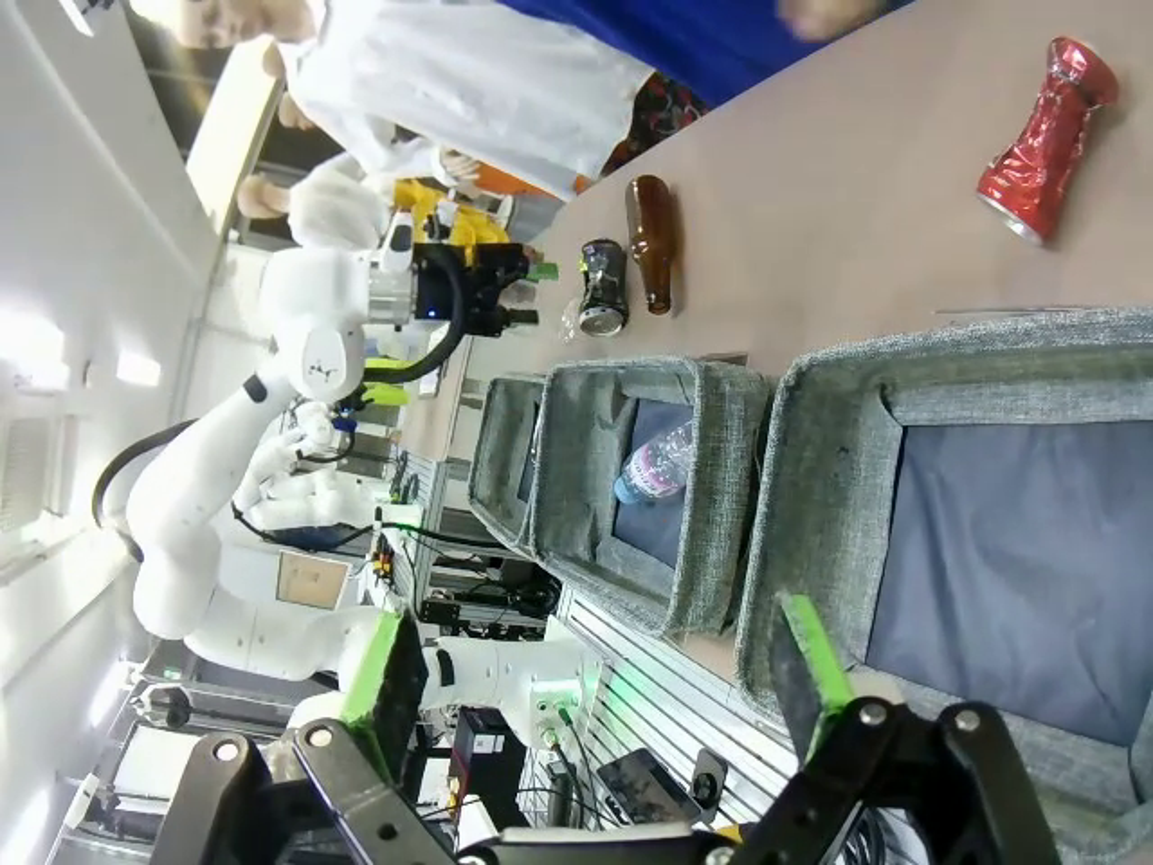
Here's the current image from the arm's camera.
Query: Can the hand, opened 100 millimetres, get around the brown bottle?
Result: yes
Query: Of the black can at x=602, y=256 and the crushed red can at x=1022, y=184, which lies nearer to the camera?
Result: the crushed red can
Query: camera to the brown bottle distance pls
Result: 740 millimetres
